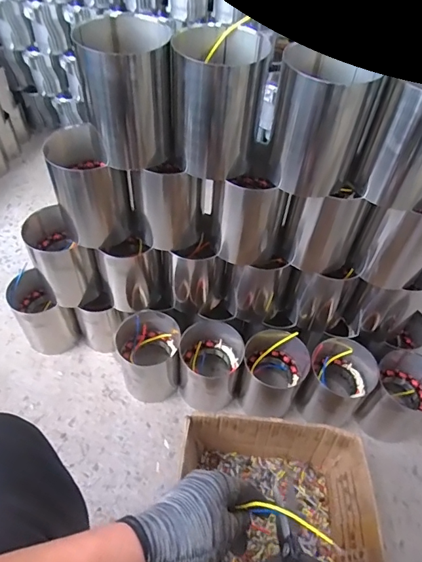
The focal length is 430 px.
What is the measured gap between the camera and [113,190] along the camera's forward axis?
0.69 meters

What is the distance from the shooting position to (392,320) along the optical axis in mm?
808

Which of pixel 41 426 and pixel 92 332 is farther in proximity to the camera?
pixel 92 332

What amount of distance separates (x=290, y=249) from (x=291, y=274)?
65mm

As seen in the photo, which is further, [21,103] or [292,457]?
[21,103]

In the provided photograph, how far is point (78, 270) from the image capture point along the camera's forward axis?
80.9cm

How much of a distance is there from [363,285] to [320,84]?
391 mm

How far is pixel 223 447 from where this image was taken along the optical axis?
79.5 cm

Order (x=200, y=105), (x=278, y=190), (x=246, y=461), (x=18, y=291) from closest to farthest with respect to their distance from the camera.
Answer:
1. (x=200, y=105)
2. (x=278, y=190)
3. (x=246, y=461)
4. (x=18, y=291)

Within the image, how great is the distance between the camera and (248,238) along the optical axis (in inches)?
28.14

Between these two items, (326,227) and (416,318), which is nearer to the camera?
(326,227)

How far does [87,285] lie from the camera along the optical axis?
0.85 metres

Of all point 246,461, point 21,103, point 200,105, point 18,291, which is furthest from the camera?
point 21,103

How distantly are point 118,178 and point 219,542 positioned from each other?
512 mm

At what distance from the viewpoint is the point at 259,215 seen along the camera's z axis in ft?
2.19

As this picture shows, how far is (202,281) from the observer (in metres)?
0.82

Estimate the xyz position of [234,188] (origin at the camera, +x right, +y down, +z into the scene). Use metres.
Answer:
(0.035, -0.139, 0.645)

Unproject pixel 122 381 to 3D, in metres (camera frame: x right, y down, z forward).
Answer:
(-0.191, 0.216, 0.920)

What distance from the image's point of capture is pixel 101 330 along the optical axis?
91.4 cm

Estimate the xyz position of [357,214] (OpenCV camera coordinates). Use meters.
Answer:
(0.219, -0.100, 0.641)

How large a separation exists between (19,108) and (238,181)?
960 millimetres

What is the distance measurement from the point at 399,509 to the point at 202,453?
37.1cm

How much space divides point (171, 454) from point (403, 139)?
26.19 inches
